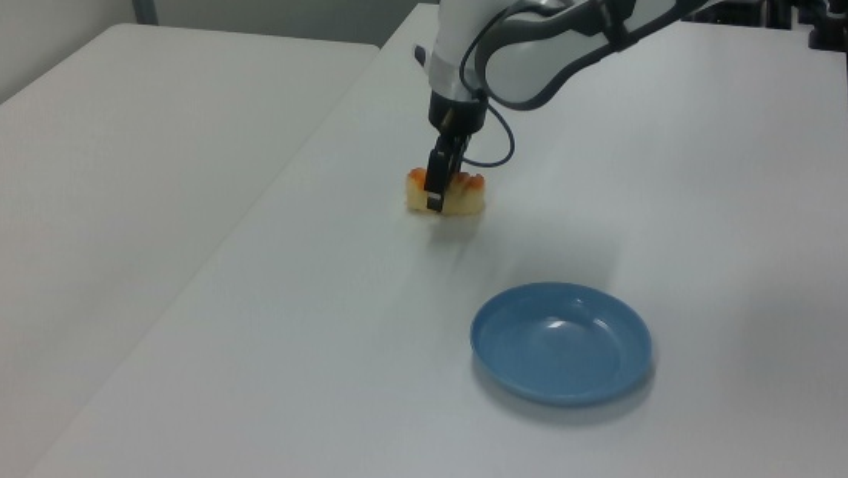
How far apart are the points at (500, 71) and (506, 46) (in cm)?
2.7
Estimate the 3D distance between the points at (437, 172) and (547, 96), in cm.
21.8
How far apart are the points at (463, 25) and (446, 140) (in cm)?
16.6
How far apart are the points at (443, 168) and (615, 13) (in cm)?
32.0
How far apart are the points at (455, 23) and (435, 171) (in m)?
0.194
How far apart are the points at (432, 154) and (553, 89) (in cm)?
21.6
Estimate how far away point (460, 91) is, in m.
1.150
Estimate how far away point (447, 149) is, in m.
1.207
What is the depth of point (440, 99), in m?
1.180
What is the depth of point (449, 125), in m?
1.191
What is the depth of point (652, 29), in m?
0.948
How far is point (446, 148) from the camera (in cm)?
120.3
